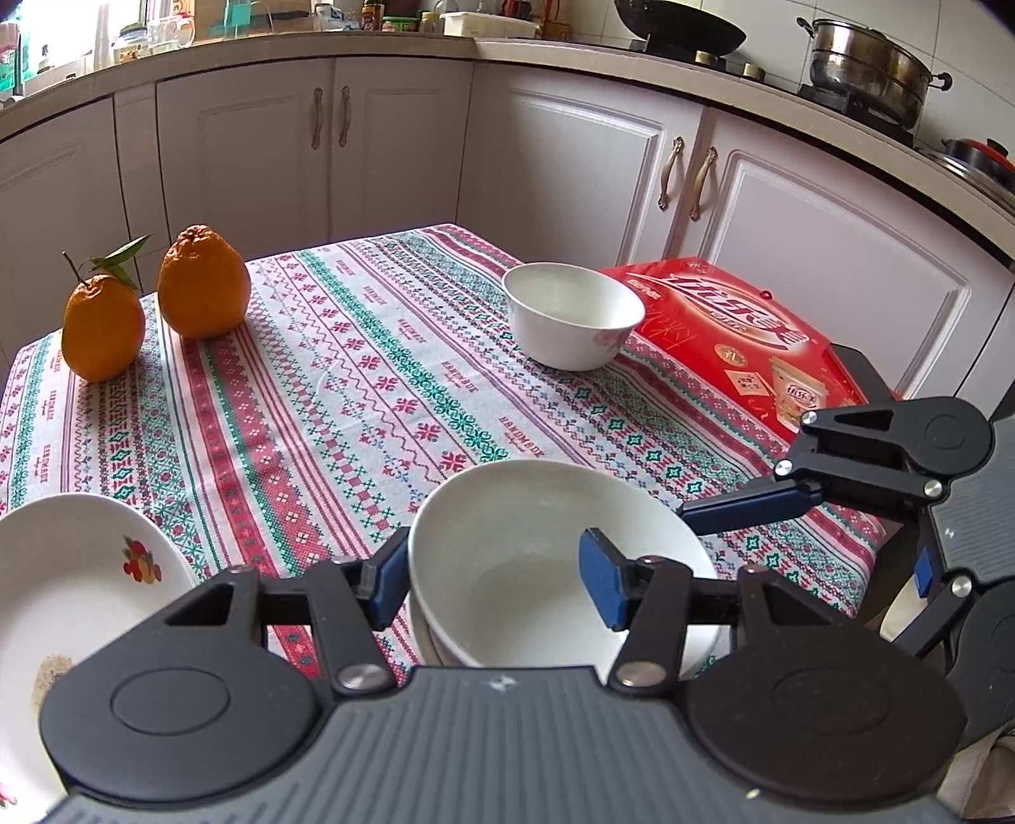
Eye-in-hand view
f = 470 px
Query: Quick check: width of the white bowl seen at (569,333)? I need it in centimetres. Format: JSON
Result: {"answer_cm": 8.7}
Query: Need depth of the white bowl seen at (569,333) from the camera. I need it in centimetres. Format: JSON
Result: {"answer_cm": 31.1}
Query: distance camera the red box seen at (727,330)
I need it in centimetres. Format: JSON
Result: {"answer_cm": 48.9}
